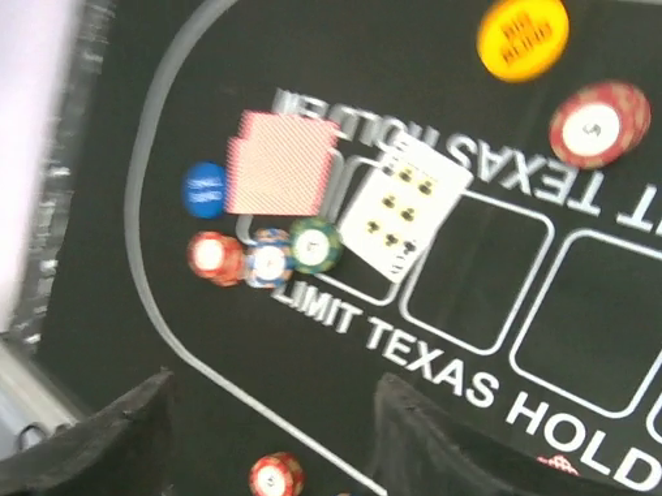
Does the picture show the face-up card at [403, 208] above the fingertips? Yes.
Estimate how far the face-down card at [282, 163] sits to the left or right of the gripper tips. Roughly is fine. 3 mm right.
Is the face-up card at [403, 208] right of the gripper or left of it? Right.
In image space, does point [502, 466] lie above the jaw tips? No.
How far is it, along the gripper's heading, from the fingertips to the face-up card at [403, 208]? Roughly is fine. 209 mm.
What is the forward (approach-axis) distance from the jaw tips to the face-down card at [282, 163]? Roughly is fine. 284 mm.
